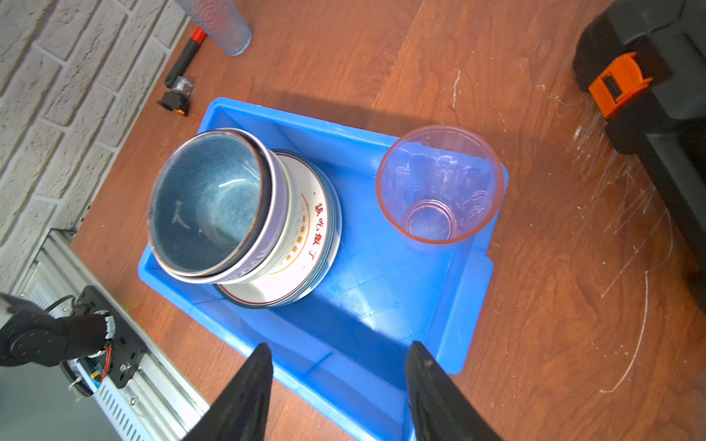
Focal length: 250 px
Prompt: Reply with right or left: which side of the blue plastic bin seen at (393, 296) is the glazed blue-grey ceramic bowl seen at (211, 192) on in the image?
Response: left

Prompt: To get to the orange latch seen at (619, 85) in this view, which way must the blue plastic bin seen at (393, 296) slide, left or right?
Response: right

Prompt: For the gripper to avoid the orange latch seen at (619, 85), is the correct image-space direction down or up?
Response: down

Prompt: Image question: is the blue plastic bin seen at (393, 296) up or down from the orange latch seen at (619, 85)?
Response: down

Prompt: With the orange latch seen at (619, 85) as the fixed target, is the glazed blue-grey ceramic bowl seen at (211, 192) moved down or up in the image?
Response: up

